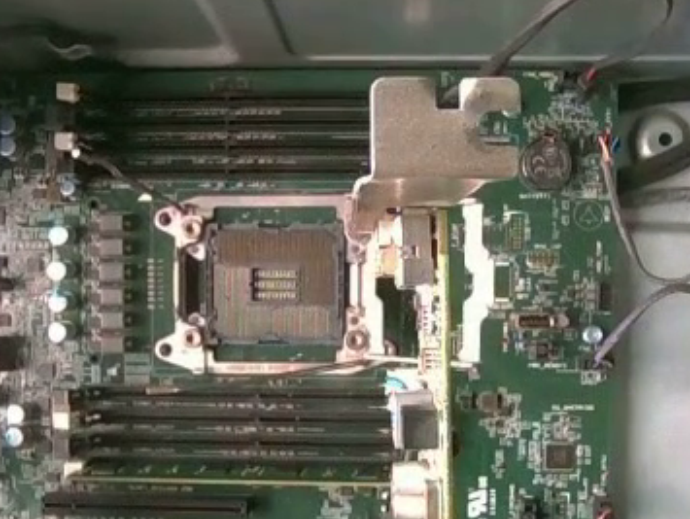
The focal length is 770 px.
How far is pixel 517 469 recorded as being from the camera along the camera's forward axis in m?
0.317

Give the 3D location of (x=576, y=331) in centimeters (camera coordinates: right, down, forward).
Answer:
(9.8, 3.1, 31.9)

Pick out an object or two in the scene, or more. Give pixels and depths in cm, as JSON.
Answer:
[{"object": "motherboard", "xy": [238, 354], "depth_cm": 32.8}]

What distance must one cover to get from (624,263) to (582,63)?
85 mm

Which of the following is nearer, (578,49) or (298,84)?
(578,49)

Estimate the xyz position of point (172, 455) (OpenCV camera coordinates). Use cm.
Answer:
(-7.4, 8.4, 32.3)

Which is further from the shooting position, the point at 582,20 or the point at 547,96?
the point at 547,96

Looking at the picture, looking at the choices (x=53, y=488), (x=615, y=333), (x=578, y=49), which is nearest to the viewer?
(x=615, y=333)

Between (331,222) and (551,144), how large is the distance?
0.316 feet

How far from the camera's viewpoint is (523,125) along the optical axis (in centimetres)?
32.7

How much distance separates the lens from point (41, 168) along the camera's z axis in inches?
13.39

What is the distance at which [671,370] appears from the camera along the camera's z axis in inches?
12.96

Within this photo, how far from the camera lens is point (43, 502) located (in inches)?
12.75

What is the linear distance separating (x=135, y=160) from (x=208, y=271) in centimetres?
5.7

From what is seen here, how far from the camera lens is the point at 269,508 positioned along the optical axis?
0.323m

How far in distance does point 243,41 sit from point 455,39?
83 mm

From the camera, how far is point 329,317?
32.4 centimetres

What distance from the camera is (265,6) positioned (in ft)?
0.907
